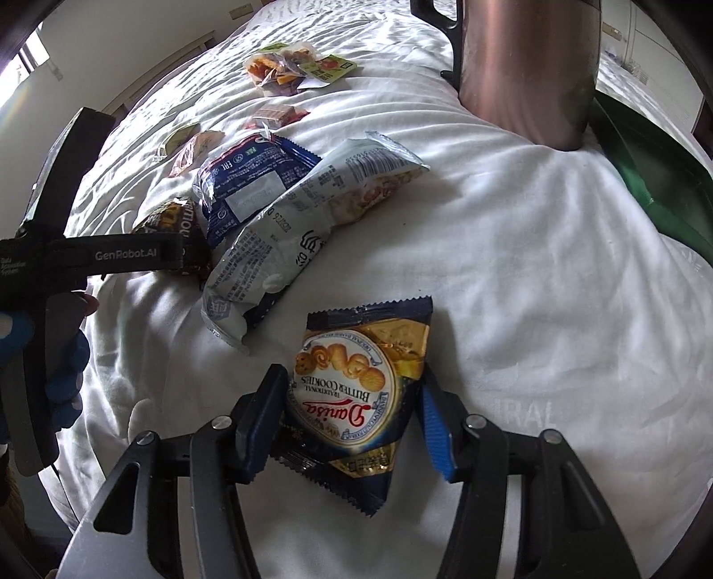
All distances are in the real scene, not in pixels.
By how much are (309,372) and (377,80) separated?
0.27 meters

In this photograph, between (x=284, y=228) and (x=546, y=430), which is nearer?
(x=546, y=430)

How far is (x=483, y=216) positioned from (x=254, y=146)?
15.7cm

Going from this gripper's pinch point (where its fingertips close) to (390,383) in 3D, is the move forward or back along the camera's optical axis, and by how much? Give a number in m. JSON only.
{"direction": "back", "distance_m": 0.034}

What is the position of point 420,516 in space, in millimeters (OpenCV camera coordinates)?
(29, 87, 80)

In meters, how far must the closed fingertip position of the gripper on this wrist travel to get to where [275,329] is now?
0.04

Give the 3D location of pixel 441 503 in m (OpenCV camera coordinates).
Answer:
(0.037, 0.081, 0.081)

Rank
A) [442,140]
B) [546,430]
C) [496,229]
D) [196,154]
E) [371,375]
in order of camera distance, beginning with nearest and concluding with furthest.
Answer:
[546,430] < [371,375] < [496,229] < [442,140] < [196,154]

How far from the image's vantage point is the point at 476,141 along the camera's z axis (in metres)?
0.15

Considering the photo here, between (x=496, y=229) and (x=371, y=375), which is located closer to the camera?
(x=371, y=375)

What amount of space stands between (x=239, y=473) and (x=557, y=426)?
0.12m

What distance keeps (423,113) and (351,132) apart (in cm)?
5.9

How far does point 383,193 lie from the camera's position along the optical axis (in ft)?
0.45

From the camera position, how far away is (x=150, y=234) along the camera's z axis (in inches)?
4.94

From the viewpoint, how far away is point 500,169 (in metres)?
0.14

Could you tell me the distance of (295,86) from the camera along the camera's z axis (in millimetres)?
227

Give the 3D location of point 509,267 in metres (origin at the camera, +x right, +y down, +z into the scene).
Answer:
(0.077, -0.015, 0.114)

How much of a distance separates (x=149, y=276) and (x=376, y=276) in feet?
0.56

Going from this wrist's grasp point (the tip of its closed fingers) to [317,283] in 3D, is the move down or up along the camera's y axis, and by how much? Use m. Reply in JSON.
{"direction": "up", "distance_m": 0.044}

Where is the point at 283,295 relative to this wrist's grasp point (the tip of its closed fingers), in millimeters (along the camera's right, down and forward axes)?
(-34, -38, 10)

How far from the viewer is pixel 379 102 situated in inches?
7.58

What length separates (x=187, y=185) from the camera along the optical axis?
7.80 inches

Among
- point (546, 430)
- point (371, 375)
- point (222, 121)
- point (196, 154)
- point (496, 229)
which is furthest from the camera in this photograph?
point (222, 121)

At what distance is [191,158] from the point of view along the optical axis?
21.2cm

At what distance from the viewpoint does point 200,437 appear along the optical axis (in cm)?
6.5

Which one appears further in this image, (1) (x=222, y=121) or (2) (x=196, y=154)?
(1) (x=222, y=121)

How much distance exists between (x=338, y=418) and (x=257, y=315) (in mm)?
69
